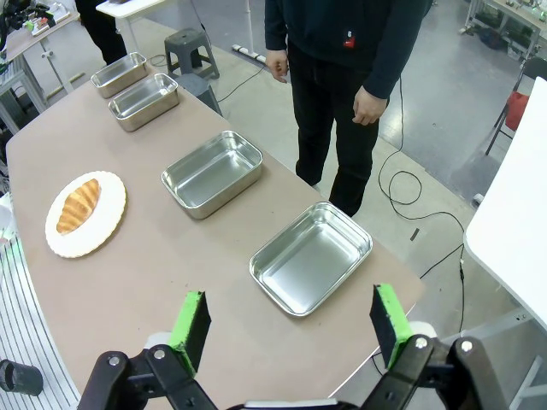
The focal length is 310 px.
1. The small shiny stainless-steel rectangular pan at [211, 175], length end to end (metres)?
0.190 m
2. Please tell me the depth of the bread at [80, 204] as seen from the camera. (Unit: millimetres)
578 mm
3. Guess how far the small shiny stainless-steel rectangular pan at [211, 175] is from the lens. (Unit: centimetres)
64.1 cm
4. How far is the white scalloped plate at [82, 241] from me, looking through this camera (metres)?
0.559 m
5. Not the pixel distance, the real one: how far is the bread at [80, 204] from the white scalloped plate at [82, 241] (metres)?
0.081 m
